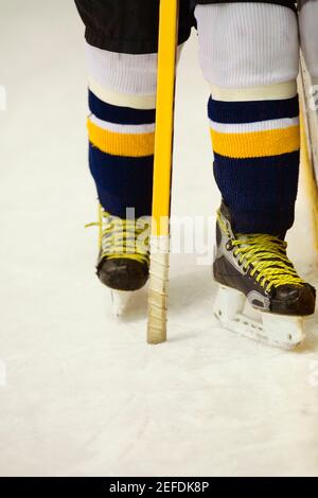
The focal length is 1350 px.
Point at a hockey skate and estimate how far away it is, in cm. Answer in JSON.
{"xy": [122, 258], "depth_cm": 256.1}
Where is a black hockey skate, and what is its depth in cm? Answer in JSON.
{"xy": [259, 286], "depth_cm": 239.9}
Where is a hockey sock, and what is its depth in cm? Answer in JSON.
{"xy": [122, 129], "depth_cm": 250.6}
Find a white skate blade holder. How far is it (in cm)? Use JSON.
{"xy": [257, 321], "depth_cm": 243.9}
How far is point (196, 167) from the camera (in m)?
3.360
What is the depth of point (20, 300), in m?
2.653
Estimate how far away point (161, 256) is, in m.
2.417
